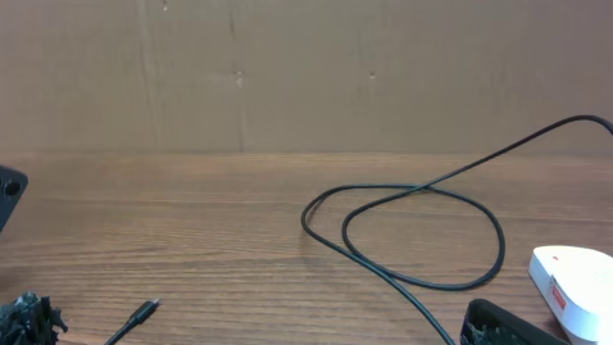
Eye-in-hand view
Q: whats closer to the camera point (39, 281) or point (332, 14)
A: point (39, 281)
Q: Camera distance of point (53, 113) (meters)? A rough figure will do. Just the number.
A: 0.65
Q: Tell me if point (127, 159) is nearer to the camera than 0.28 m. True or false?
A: false
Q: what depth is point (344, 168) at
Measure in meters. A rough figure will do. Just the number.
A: 0.58
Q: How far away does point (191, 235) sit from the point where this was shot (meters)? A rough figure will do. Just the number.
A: 0.44
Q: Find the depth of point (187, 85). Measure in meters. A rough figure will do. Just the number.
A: 0.61
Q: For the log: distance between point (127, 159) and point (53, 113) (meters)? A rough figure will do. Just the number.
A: 0.16
